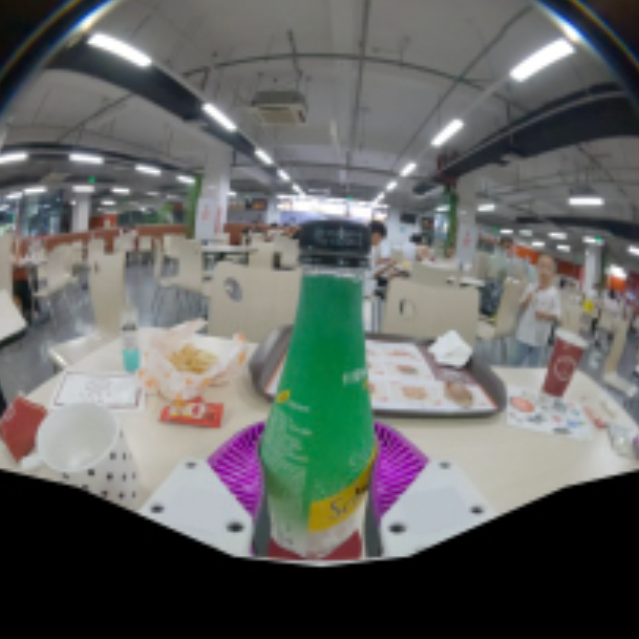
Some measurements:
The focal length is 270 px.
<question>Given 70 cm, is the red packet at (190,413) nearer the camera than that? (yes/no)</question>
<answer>Yes.</answer>
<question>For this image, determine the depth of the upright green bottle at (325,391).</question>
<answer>8.7 cm.</answer>
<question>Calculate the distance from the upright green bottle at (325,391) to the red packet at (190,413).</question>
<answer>28.4 cm.</answer>
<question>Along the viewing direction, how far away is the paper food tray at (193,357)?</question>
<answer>38.2 cm.</answer>
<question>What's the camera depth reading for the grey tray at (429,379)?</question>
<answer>44.3 cm.</answer>
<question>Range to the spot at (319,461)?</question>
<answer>8.7 cm.</answer>
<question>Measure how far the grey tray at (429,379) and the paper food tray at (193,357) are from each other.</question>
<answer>38.8 cm.</answer>
